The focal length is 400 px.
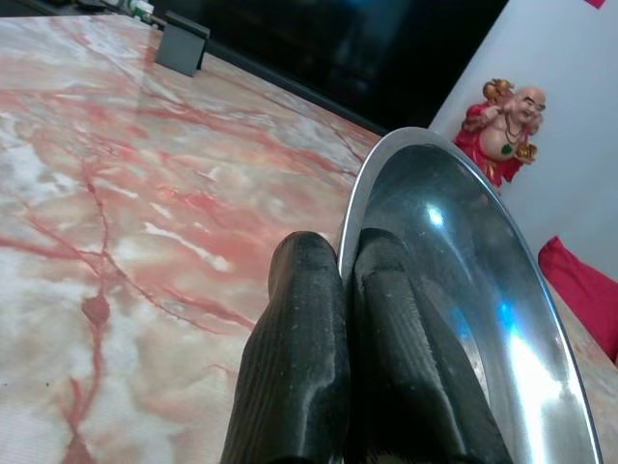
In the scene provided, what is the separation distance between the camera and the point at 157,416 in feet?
0.622

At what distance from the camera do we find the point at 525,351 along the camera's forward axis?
21.3 centimetres

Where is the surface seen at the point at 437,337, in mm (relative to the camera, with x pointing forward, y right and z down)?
(63, 20, 17)

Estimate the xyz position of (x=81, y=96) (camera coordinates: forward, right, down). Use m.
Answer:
(0.424, -0.250, -0.147)

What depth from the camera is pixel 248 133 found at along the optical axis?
55.6 centimetres

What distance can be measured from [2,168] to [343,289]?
30.8cm

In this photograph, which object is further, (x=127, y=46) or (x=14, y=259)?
(x=127, y=46)

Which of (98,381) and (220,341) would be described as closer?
(98,381)

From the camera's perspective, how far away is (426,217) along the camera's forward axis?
0.627 ft

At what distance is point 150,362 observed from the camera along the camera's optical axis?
0.688 ft

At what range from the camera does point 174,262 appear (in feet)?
0.916

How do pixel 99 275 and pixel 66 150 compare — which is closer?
pixel 99 275

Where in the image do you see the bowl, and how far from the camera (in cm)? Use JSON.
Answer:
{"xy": [454, 251], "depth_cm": 20.6}

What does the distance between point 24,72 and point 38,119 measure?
4.28 inches

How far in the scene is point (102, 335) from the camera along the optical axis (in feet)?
0.689

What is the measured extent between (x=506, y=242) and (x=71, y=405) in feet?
0.752

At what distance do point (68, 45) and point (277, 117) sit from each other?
31.7cm

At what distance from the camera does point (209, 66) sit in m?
0.765
